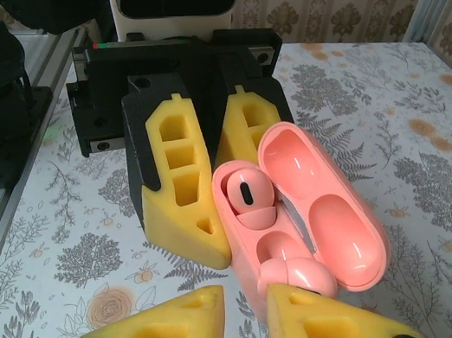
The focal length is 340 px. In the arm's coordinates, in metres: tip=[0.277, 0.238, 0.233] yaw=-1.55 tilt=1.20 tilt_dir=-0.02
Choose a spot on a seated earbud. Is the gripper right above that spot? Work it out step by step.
Seated earbud: pixel (251, 194)
Spot straight below the gripper: (247, 300)
Offset right in the image ≈ 0.001 m
Offset up in the image ≈ 0.029 m
Image right, in the arm's axes = (cos(yaw), sin(yaw)) = (cos(-1.55), sin(-1.55)) = (0.021, -1.000)
Image up, in the arm's axes = (-sin(yaw), cos(yaw)) = (1.000, 0.021)
Move = offset right × image right + offset up × image up = 0.001 × (0.021, -1.000) + 0.029 × (1.000, 0.021) = (0.029, 0.000) m
New position = tip + move = (0.277, 0.238) + (0.029, 0.000) = (0.306, 0.238) m
Length of the move = √(0.029² + 0.000²) = 0.029 m
Lined up (within 0.02 m)? 0.029 ≥ 0.02, so no
